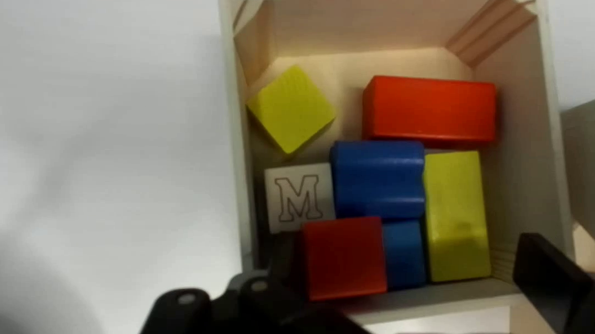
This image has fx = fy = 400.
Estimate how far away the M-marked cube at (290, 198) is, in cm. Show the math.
True span ≈ 3.0 cm
Endpoints: (266, 201), (332, 194)
Span in the image = √((332 − 266)² + (201 − 194)²) = 66 px
Depth = focal length × true span ÷ span in the image = 400 × 3.0 ÷ 66 = 18.2 cm
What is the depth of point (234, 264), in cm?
20.7
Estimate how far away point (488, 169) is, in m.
0.207
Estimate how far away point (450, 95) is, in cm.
19.1
